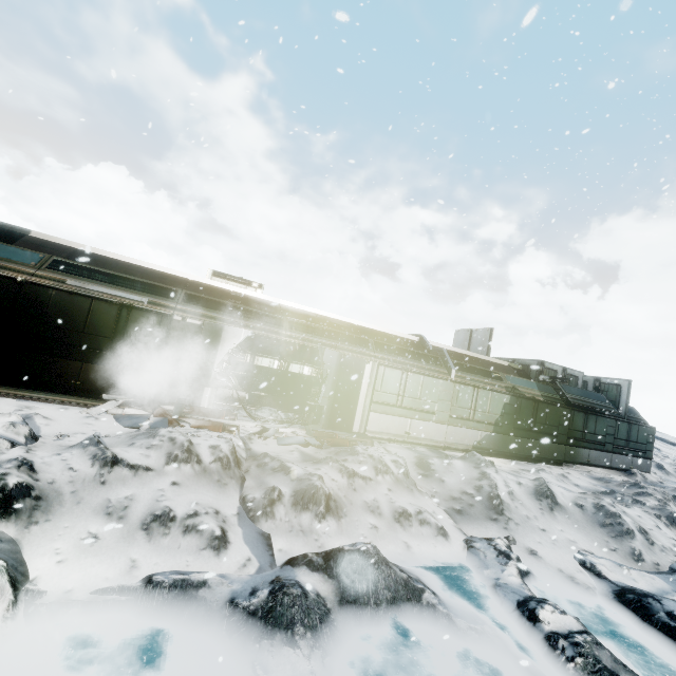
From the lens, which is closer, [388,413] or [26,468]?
[26,468]

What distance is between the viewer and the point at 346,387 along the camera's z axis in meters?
12.3

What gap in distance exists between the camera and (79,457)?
18.5ft

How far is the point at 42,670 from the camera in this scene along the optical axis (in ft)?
11.1

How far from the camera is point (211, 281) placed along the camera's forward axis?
44.1 feet

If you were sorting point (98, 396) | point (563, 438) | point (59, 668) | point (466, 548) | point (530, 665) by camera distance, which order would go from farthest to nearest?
point (563, 438) → point (98, 396) → point (466, 548) → point (530, 665) → point (59, 668)

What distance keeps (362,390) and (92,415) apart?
26.7ft

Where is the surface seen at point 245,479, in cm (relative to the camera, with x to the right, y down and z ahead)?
(-199, 304, 728)

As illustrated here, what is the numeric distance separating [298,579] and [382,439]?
8112 millimetres

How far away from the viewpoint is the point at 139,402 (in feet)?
30.8

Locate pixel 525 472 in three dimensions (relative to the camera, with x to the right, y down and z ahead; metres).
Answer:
(7.14, 5.13, 12.88)

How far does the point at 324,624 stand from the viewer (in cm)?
436

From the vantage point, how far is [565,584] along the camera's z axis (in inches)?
272

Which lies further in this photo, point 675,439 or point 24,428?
point 675,439

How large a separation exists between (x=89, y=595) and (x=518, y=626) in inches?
243

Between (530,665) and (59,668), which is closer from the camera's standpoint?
(59,668)

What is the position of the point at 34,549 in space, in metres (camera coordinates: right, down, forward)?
(-3.91, 2.72, 4.35)

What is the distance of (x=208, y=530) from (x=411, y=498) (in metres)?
5.13

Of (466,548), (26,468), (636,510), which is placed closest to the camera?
(26,468)

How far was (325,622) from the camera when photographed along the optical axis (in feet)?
14.4

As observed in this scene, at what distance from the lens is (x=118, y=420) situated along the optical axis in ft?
27.3

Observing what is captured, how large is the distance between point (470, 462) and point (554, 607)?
601 centimetres

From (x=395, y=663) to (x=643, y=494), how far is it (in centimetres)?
1392
